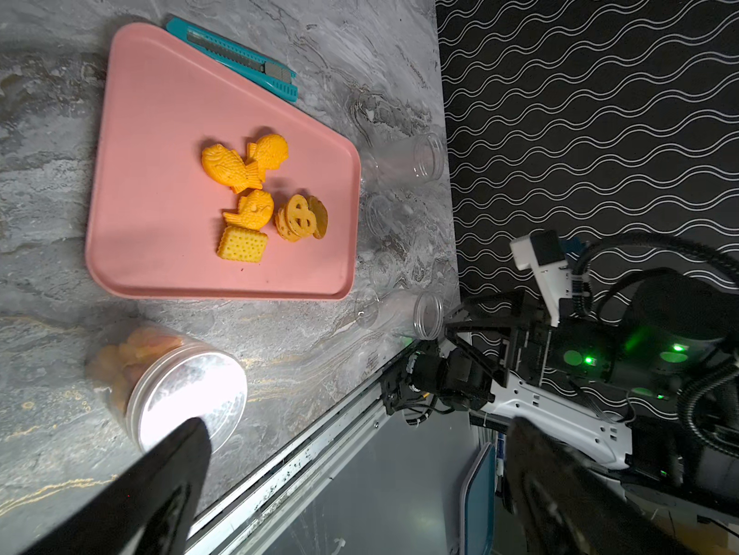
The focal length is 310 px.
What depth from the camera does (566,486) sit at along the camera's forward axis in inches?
2.91

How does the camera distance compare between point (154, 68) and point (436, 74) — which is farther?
point (436, 74)

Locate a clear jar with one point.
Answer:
(172,379)

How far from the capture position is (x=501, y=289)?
2.537ft

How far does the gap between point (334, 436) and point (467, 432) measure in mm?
520

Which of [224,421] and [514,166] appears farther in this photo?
[514,166]

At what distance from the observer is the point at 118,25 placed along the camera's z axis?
0.240 metres

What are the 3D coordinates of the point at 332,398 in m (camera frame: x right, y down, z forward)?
(-0.054, 0.160, 0.449)

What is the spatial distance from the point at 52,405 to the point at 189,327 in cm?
10.2

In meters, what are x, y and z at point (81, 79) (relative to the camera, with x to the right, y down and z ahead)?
(-0.222, -0.143, 0.225)

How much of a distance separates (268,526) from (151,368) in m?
0.293

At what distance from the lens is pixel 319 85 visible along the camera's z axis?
41.3 cm

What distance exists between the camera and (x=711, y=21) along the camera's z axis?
0.486 metres

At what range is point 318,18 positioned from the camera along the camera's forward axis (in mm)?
405

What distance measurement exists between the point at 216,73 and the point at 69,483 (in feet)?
1.155

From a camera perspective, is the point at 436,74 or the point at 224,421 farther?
the point at 436,74

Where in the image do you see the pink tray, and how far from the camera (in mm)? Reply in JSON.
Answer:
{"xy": [149, 144], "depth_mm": 259}

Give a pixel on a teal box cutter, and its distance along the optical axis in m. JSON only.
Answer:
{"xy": [234, 53], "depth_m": 0.308}

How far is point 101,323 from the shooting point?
9.58 inches

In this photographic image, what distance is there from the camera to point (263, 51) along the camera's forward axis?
0.344 m
